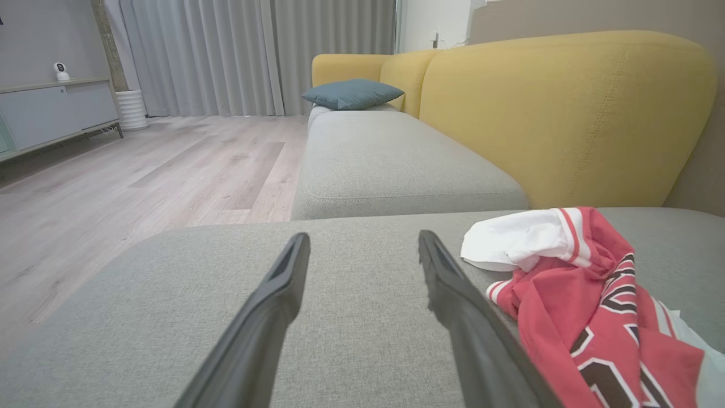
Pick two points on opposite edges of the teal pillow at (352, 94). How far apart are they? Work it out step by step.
Real size ≈ 63.9 cm
Endpoints: (303, 94), (402, 94)
Size in pixels = 402 − 303 = 99 px
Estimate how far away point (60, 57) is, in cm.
210.6
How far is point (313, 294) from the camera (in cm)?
28.0
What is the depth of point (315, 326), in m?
0.247
